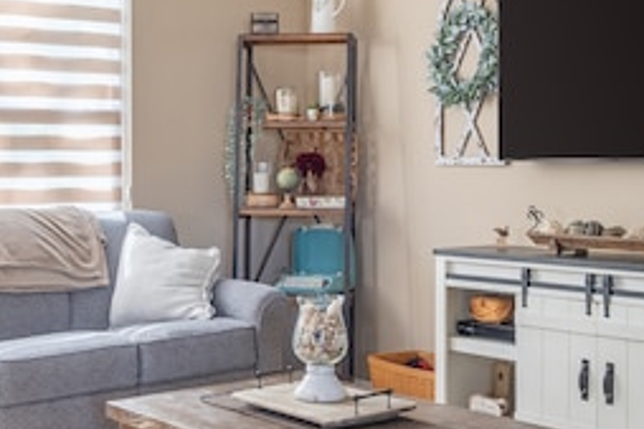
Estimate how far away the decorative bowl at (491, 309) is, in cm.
451.2
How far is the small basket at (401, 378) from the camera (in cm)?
507.0
